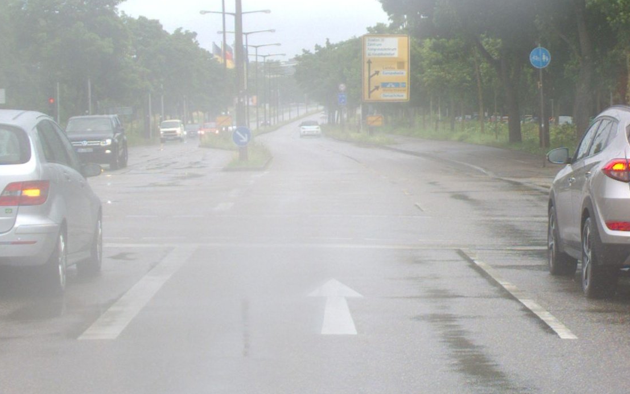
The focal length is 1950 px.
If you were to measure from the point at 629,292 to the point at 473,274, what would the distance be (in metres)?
3.37

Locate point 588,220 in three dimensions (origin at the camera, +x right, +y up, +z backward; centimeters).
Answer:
(224, -19, -1588)

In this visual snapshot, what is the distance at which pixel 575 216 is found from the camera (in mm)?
18680

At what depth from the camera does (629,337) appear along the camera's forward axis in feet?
43.9

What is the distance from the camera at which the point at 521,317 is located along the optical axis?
14396 mm

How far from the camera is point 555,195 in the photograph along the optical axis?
1586 centimetres

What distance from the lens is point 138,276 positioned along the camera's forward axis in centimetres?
1865

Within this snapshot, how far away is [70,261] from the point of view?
1634 cm

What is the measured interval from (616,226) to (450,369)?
4633 millimetres

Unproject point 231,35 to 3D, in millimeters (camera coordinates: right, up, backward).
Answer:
(-2476, 4763, -57856)

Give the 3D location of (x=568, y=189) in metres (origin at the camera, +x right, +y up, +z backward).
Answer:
(2.06, 0.06, -15.80)

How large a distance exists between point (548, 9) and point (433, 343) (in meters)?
61.7

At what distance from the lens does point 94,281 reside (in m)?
16.3

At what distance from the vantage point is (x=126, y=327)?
1409 cm

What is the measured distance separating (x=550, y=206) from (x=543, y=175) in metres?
0.28

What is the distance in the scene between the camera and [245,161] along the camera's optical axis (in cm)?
5613
